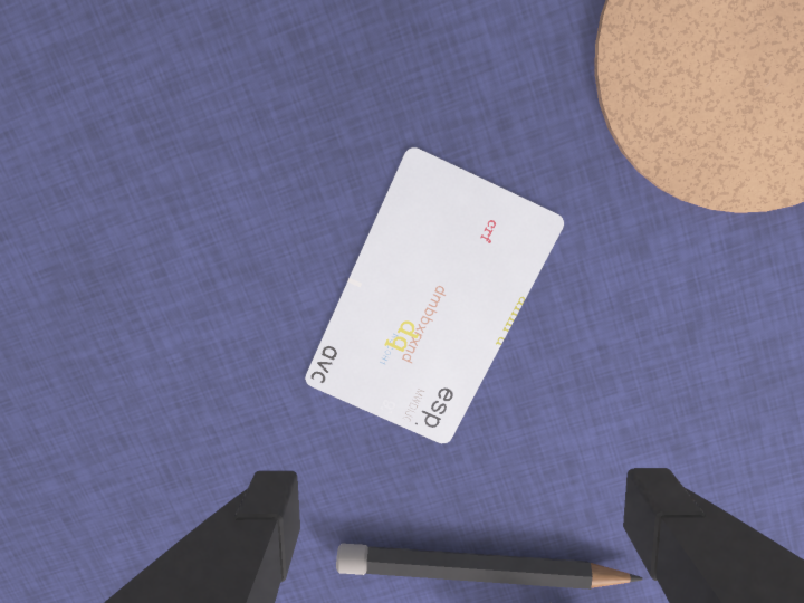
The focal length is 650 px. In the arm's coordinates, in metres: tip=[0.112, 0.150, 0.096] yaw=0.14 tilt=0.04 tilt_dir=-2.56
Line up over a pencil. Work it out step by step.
Pencil: at (477, 567)
Where the gripper would land: (451, 370)
Gap right in the image ≈ 0.008 m
Gap up in the image ≈ -0.069 m
Image right, in the arm's axes = (cos(yaw), sin(yaw)) = (cos(0.14), sin(0.14)) = (0.990, 0.140)
Image up, in the arm's axes = (-sin(yaw), cos(yaw)) = (-0.140, 0.990)
Move = gap right × image right + gap up × image up = 0.008 × (0.990, 0.140) + (-0.069) × (-0.140, 0.990) = (0.018, -0.067) m
Target = tip + move = (0.112, 0.150) + (0.018, -0.067) = (0.130, 0.083) m
Distance to move = √(0.018² + (-0.067)²) = 0.069 m
Lined up before moving (within 0.02 m)? 0.069 ≥ 0.02, so no
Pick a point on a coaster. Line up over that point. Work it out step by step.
Coaster: at (707, 97)
Where the gripper would land: (451, 370)
Gap right in the image ≈ 0.074 m
Gap up in the image ≈ 0.086 m
Image right, in the arm's axes = (cos(yaw), sin(yaw)) = (cos(0.14), sin(0.14)) = (0.990, 0.140)
Image up, in the arm's axes = (-sin(yaw), cos(yaw)) = (-0.140, 0.990)
Move = gap right × image right + gap up × image up = 0.074 × (0.990, 0.140) + 0.086 × (-0.140, 0.990) = (0.061, 0.096) m
Target = tip + move = (0.112, 0.150) + (0.061, 0.096) = (0.173, 0.246) m
Distance to move = √(0.061² + 0.096²) = 0.114 m
Lined up before moving (within 0.02 m)? 0.114 ≥ 0.02, so no
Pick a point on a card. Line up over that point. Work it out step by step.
Card: at (432, 296)
Where the gripper would land: (451, 370)
Gap right in the image ≈ -0.006 m
Gap up in the image ≈ 0.026 m
Image right, in the arm's axes = (cos(yaw), sin(yaw)) = (cos(0.14), sin(0.14)) = (0.990, 0.140)
Image up, in the arm's axes = (-sin(yaw), cos(yaw)) = (-0.140, 0.990)
Move = gap right × image right + gap up × image up = -0.006 × (0.990, 0.140) + 0.026 × (-0.140, 0.990) = (-0.010, 0.025) m
Target = tip + move = (0.112, 0.150) + (-0.010, 0.025) = (0.102, 0.175) m
Distance to move = √((-0.010)² + 0.025²) = 0.027 m
Lined up before moving (within 0.02 m)? 0.027 ≥ 0.02, so no
